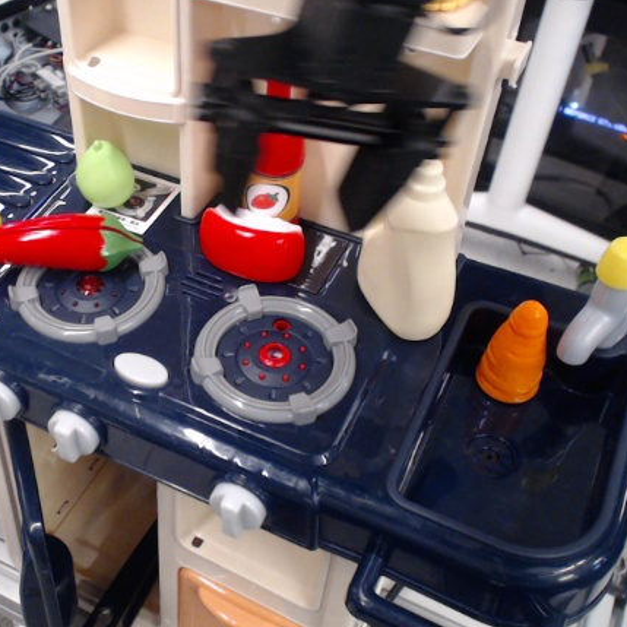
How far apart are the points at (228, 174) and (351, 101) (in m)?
0.054
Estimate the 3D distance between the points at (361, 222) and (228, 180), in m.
0.061
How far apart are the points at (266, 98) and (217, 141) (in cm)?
3.1
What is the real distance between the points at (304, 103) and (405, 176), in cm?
4.8
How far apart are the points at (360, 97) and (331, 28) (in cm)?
2.8
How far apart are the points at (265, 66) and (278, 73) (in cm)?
0.5
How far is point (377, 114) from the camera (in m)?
0.343
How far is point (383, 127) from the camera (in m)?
0.338
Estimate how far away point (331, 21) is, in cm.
29.9
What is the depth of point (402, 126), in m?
0.338
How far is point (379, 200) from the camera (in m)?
0.354
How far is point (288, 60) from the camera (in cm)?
31.9
